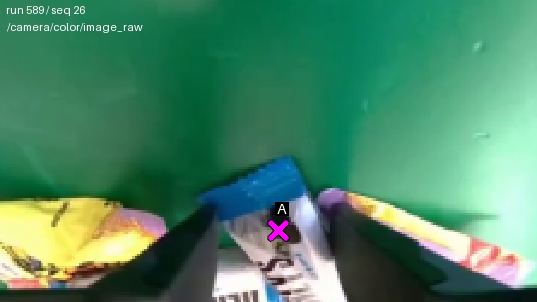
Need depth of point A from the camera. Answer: Point A is at a depth of 0.095 m.
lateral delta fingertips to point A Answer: Taken left-right from the claw, point A is located 0.002 m to the left.
